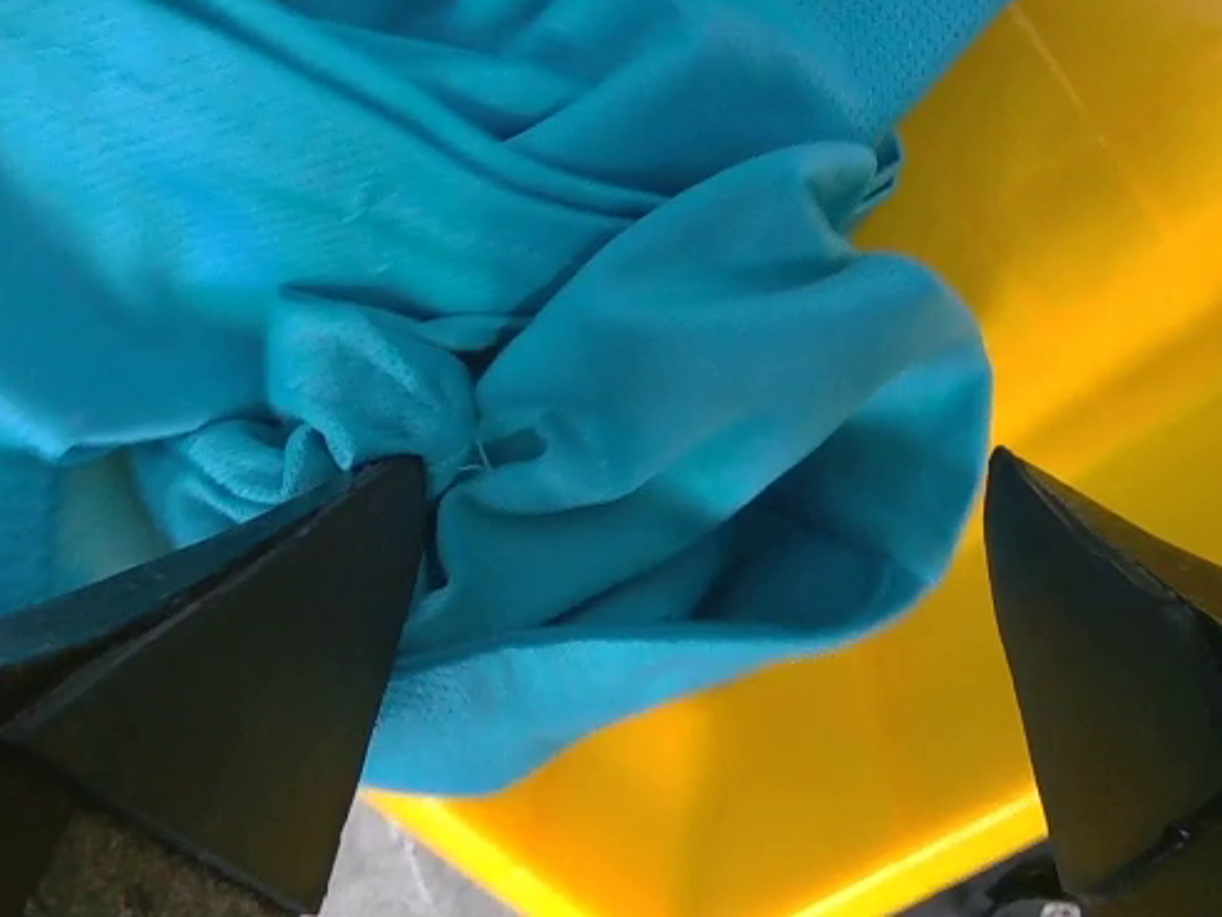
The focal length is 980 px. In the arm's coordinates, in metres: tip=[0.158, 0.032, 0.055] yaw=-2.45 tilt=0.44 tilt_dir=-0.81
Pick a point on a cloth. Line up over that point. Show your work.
Cloth: at (435, 115)
Where the gripper would land: (700, 481)
Error right in the picture: about -0.036 m
Error up in the picture: about 0.054 m
Picture right, in the arm's axes = (cos(yaw), sin(yaw)) = (cos(-2.45), sin(-2.45)) = (-0.770, -0.638)
Picture up, in the arm's axes = (-sin(yaw), cos(yaw)) = (0.638, -0.770)
Move = error right * picture right + error up * picture up = -0.036 * (-0.770, -0.638) + 0.054 * (0.638, -0.770) = (0.062, -0.019) m
Goal = tip + move = (0.158, 0.032) + (0.062, -0.019) = (0.220, 0.013) m
Distance to move = sqrt(0.062^2 + (-0.019)^2) = 0.065 m
Lined up before moving (within 0.02 m)? 0.065 >= 0.02, so no
